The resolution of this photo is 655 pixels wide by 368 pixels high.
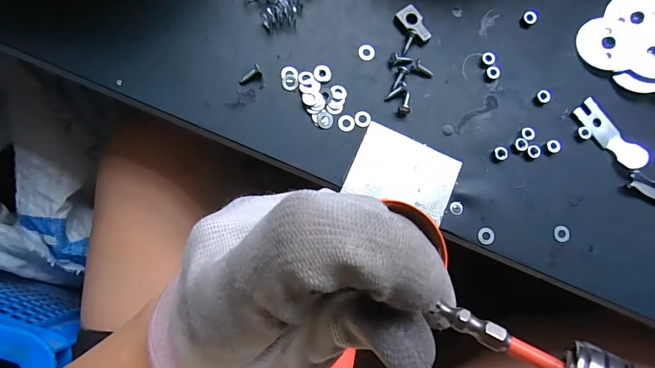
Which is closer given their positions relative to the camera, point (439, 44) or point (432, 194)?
point (432, 194)

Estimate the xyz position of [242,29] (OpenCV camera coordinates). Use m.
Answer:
(-0.063, -0.115, 0.280)

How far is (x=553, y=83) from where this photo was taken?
0.978ft

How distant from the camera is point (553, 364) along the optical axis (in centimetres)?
9.3

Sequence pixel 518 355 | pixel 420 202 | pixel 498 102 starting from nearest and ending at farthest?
pixel 518 355, pixel 420 202, pixel 498 102

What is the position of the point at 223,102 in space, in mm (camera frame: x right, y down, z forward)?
(-75, -58, 267)

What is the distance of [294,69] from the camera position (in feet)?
0.908

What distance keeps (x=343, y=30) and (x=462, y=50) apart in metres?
0.094

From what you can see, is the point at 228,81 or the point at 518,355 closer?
the point at 518,355

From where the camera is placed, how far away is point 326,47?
0.929ft

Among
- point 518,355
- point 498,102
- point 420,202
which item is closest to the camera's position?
point 518,355

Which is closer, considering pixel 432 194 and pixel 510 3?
pixel 432 194

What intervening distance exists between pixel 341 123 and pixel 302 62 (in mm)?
55

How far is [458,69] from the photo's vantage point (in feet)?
0.956

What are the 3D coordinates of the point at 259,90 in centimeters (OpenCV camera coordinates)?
(-5.0, -6.8, 27.2)

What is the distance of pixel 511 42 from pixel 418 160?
0.128 metres

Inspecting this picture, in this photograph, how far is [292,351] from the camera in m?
0.110

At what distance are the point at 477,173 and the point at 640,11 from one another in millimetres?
196

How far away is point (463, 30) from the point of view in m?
0.298

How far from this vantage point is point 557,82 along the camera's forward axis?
299mm

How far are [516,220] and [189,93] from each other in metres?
0.256

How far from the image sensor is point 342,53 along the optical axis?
28.3cm

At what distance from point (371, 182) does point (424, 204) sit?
0.041m
